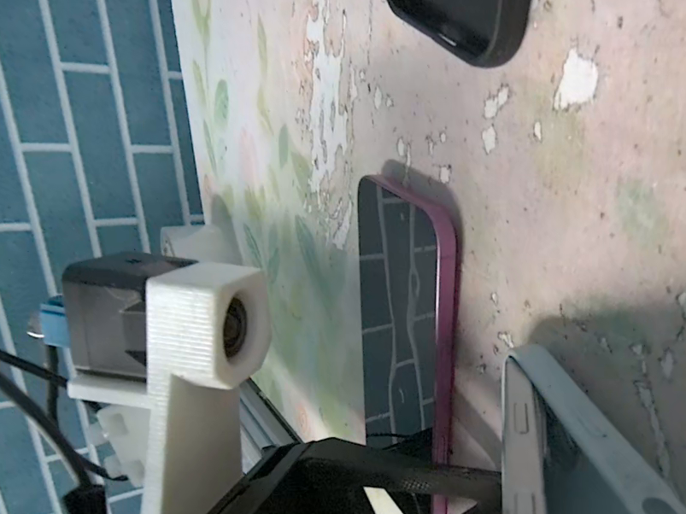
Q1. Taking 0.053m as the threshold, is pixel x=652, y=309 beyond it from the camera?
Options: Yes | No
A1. Yes

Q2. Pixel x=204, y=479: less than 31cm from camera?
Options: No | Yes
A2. Yes

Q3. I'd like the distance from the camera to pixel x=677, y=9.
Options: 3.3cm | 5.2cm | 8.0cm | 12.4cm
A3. 12.4cm

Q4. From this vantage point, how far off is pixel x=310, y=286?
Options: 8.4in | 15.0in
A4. 15.0in

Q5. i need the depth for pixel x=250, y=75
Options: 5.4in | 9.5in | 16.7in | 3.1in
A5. 16.7in

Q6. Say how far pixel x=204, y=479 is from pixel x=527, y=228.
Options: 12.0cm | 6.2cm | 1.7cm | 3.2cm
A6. 12.0cm

